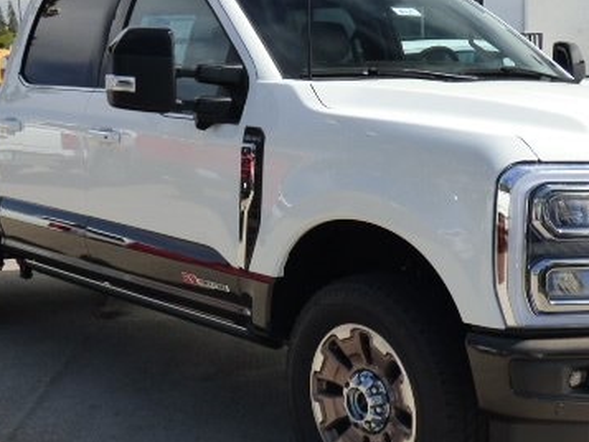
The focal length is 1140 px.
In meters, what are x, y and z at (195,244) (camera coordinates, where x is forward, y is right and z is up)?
(4.80, -0.41, -0.10)

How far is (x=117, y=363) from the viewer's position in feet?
21.3

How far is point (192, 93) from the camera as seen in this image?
4.88m

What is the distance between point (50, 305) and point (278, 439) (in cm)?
333

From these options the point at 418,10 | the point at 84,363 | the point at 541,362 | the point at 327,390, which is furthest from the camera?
the point at 84,363

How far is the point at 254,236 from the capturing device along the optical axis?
4.42 metres

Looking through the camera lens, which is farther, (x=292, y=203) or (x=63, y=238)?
(x=63, y=238)

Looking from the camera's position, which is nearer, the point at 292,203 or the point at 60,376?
the point at 292,203

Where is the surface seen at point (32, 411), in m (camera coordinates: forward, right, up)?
(5.59, -1.27, -0.93)

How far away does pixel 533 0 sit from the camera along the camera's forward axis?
883 inches

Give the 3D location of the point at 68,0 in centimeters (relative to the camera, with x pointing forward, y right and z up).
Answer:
(607, -118, 115)

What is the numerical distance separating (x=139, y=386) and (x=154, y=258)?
4.02 ft

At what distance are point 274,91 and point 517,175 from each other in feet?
4.16

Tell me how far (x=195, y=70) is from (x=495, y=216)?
1702 mm

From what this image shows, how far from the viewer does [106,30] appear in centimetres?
559

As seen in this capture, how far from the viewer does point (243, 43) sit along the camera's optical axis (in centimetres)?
464

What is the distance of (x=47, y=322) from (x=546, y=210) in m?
4.77

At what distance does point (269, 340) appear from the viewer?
181 inches

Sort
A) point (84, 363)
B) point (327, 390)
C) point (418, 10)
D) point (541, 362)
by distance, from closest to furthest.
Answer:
point (541, 362), point (327, 390), point (418, 10), point (84, 363)

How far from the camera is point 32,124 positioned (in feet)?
19.3

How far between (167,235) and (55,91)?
1256mm

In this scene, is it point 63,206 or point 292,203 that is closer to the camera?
point 292,203

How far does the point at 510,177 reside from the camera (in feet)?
11.3
